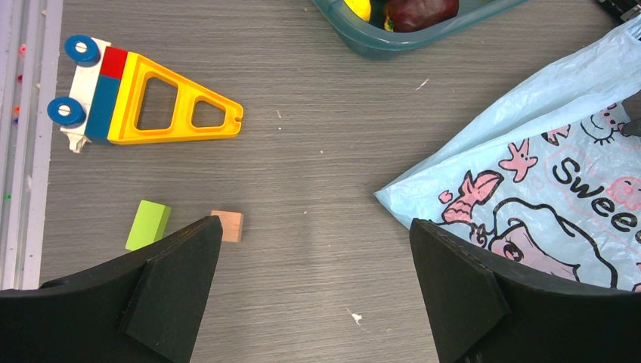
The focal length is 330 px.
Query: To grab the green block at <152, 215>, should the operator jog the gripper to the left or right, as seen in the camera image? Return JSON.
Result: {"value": "left"}
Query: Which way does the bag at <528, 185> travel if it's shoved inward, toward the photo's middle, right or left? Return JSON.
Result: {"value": "left"}
